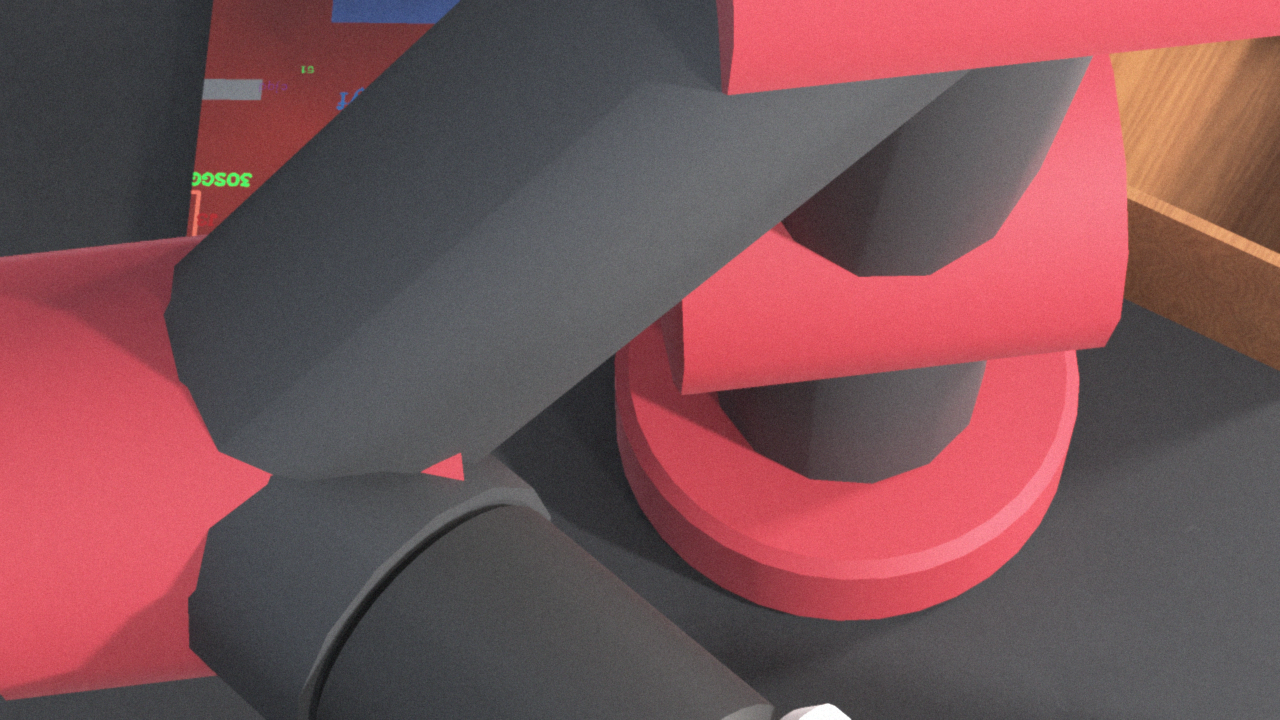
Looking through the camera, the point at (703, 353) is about 735 mm away.
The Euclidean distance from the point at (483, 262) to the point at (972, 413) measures 279 mm.
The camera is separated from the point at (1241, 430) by 882 mm.
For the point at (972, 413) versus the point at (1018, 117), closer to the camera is the point at (1018, 117).
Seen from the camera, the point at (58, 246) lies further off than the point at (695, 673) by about 295 mm.
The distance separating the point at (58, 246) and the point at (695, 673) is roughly 368 mm.
